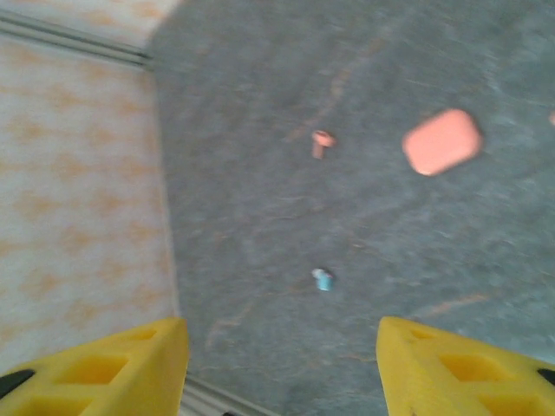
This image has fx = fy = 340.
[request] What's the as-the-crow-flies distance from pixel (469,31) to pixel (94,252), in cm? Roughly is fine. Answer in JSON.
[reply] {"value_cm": 71}
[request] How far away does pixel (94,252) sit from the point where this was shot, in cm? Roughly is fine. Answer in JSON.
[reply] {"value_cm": 68}
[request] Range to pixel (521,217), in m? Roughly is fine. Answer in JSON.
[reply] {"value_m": 0.27}
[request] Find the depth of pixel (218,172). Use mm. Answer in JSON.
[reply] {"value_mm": 564}
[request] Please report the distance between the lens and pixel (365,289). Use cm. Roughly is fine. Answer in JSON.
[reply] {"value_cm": 38}
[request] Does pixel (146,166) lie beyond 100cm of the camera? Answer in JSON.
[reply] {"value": false}
